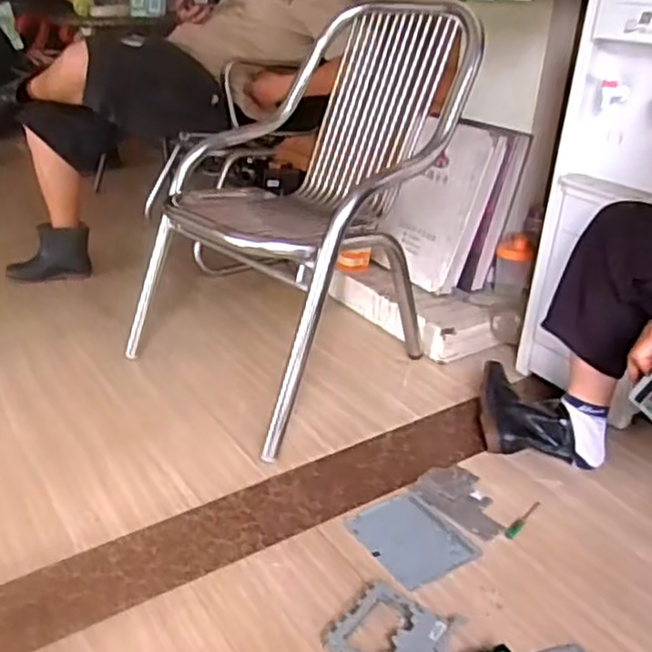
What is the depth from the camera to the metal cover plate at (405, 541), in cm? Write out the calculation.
Edges: (375, 503), (446, 575)
Real size across the view ~ 17.1 cm
Size in pixels = sqrt((446 - 375)**2 + (575 - 503)**2) = 101 px
Focal length ~ 700 px
Distance = focal length * real size / size in pixels = 700 * 17.1 / 101 = 118.5 cm
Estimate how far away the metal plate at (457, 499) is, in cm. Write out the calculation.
Edges: (424, 473), (503, 528)
Real size across the view ~ 17.1 cm
Size in pixels = sqrt((503 - 424)**2 + (528 - 473)**2) = 96 px
Distance = focal length * real size / size in pixels = 700 * 17.1 / 96 = 124.7 cm
